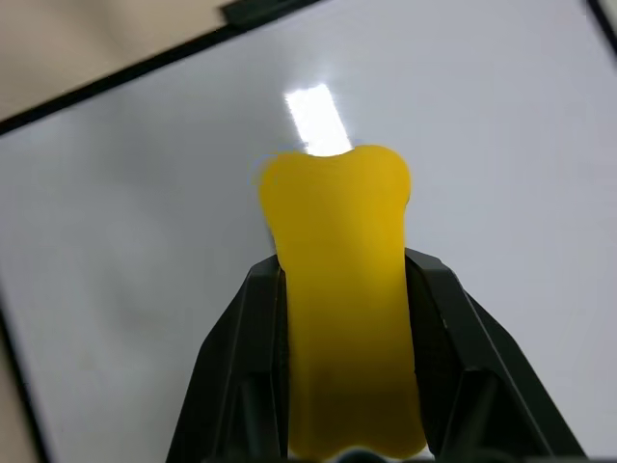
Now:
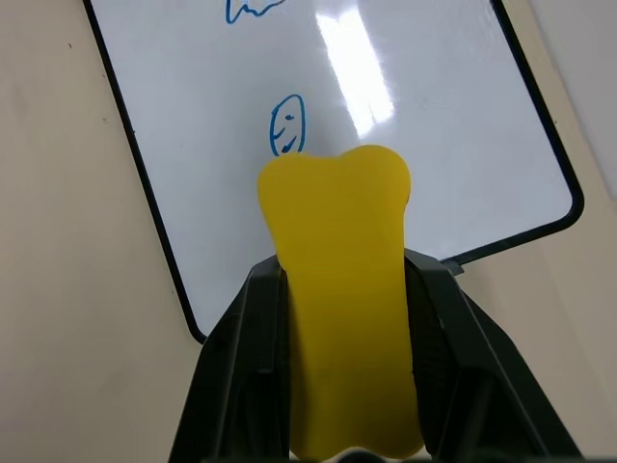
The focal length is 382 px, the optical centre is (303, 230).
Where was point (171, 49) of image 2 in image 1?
out of view
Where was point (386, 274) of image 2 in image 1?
moved
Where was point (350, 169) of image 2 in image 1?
moved
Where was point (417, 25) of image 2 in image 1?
out of view
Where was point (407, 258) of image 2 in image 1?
on the gripper
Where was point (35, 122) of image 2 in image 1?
out of view
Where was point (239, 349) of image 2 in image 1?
on the gripper
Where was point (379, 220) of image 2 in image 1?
moved
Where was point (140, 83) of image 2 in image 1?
out of view
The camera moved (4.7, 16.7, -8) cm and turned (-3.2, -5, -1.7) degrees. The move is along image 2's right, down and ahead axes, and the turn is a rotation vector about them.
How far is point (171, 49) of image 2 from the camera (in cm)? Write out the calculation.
Same point in image 1: out of view, so can't triangulate
Depth ≈ 19.4 cm
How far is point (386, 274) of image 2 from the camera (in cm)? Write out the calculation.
Same point in image 1: it moved, so can't triangulate
Depth ≈ 8.0 cm
